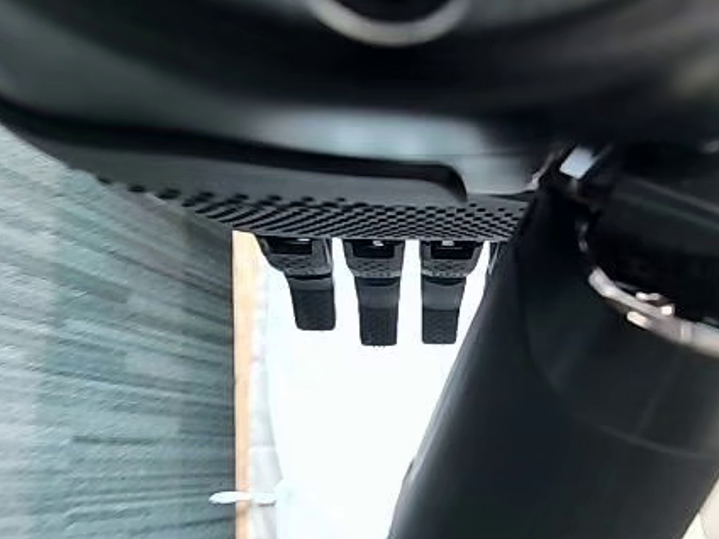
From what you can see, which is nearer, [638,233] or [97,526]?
[638,233]

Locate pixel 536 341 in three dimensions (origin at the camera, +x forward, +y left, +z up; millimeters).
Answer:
(55, -20, -8)

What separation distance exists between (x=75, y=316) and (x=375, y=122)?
89.1 cm

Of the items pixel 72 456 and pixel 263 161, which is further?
pixel 72 456

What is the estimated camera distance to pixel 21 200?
0.823 metres

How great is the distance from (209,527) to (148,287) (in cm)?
43.9

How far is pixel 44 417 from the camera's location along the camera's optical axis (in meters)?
0.746

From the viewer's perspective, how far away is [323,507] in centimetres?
47.2

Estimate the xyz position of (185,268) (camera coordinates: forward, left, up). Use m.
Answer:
(1.047, 0.328, -0.003)

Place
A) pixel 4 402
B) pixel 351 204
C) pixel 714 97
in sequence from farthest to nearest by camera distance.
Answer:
pixel 4 402 → pixel 351 204 → pixel 714 97

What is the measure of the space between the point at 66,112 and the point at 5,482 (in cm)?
80.3

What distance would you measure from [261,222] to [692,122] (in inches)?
2.43

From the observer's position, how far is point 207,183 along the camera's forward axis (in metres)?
0.066

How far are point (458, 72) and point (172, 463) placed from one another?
3.165ft

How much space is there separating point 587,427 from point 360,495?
0.458 m

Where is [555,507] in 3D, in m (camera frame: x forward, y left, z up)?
(0.055, -0.023, -0.028)

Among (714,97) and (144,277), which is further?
(144,277)

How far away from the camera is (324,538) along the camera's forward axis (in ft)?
1.515

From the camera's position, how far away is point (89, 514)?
75.0 cm

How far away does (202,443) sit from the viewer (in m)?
0.952

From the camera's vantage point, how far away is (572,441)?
0.175ft

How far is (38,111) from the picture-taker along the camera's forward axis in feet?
0.186

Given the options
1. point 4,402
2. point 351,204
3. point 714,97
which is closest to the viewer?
point 714,97
